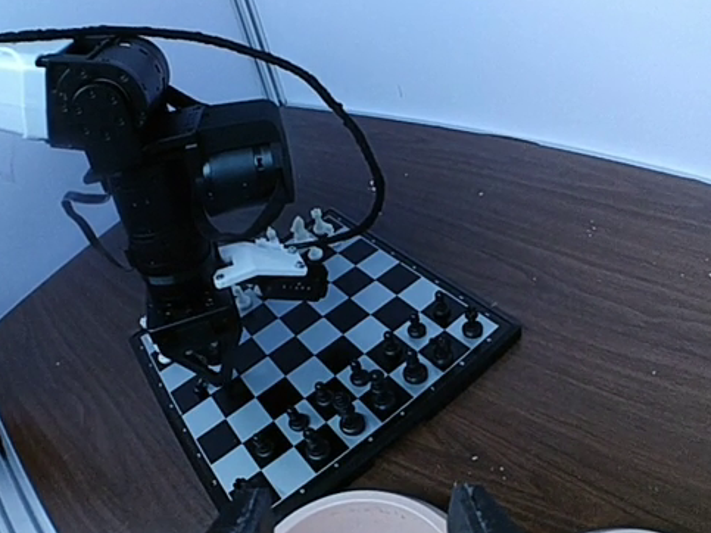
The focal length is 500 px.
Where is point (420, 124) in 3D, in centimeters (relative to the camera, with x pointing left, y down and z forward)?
(-10.0, -21.8, 74.2)

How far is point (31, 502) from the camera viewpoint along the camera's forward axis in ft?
1.226

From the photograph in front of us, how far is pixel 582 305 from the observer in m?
0.418

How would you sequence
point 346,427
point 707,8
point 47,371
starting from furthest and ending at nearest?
1. point 47,371
2. point 707,8
3. point 346,427

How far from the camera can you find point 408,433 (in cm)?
36.5

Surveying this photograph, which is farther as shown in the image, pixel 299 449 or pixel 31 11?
pixel 31 11

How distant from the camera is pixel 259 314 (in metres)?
0.484

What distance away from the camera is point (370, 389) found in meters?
0.390

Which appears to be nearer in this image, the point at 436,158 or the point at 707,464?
the point at 707,464

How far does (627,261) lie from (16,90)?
1.708 ft

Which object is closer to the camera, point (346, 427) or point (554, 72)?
point (346, 427)

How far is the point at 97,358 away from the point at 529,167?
0.566 m

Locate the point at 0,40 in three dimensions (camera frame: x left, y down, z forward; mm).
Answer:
(227, -142, 240)

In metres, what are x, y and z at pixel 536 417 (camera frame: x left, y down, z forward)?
(-0.137, 0.115, 0.352)

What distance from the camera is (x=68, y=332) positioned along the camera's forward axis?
0.556m

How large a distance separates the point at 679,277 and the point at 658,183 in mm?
160

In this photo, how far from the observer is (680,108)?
48.7 cm

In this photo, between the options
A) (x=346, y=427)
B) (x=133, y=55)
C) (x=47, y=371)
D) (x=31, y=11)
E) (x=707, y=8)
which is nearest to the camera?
(x=133, y=55)

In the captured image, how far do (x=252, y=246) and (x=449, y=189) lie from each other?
0.985ft

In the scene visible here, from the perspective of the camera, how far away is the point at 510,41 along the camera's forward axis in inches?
23.17

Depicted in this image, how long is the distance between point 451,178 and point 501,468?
38.1cm

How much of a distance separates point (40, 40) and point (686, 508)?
20.76 inches

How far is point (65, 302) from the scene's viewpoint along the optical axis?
1.988 feet
